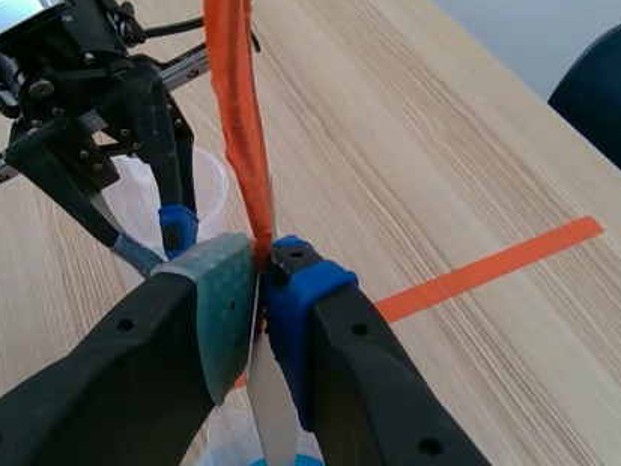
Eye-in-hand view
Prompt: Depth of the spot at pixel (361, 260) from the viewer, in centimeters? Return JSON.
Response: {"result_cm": 46.2}

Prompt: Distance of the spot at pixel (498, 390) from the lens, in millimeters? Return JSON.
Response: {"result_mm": 396}

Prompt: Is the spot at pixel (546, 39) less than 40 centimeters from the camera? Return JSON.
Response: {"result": false}

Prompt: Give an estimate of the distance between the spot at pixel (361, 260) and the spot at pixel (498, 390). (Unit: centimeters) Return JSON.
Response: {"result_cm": 13.9}

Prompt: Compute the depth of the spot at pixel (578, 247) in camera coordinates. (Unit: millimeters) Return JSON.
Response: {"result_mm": 469}

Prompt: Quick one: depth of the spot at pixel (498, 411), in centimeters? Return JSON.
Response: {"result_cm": 38.6}

